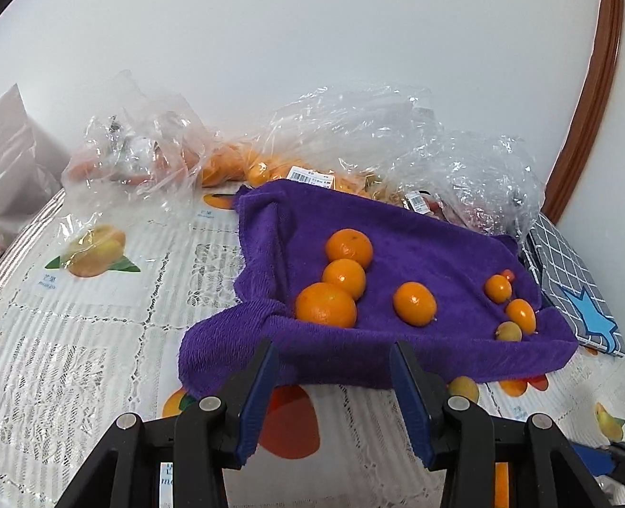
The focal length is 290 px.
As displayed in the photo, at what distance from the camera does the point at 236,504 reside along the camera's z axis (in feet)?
0.304

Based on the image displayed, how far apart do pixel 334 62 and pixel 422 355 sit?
1.381ft

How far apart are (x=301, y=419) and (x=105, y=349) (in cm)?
12.4

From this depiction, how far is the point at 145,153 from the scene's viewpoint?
0.254 metres

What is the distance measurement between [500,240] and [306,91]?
1.223ft

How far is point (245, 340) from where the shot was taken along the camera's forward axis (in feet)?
0.456

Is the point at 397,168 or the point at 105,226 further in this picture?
the point at 397,168

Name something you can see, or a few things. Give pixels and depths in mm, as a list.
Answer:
- purple towel (411, 238): 349 mm

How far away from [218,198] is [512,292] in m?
0.381

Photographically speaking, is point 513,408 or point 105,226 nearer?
point 513,408

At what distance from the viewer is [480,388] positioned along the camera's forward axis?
18.3 centimetres

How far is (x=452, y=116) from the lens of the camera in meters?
0.458

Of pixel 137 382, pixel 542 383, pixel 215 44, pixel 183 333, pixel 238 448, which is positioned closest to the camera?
pixel 238 448

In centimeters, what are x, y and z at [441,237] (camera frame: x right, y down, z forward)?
(16.7, -2.3, 35.4)

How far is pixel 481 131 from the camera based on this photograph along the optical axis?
1.577 feet

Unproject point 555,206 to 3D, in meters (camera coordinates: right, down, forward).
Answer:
(0.632, -0.137, 0.567)

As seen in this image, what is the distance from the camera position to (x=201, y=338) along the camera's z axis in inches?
5.46

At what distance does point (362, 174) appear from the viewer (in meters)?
0.402
